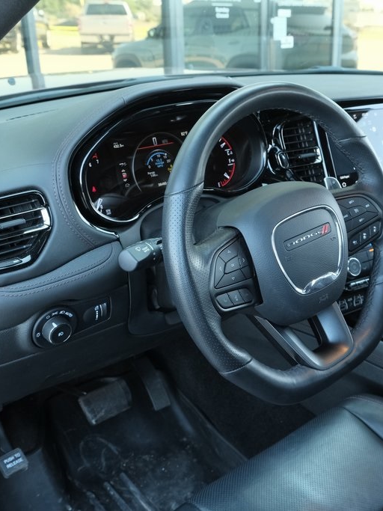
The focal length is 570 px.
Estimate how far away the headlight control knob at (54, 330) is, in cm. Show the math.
Opposite edges: (33, 327), (75, 327)
Actual span: about 5.4 cm
Span in pixels = 75 - 33 = 42 px
Depth = focal length * actual span / span in pixels = 570 * 5.4 / 42 = 73.3 cm
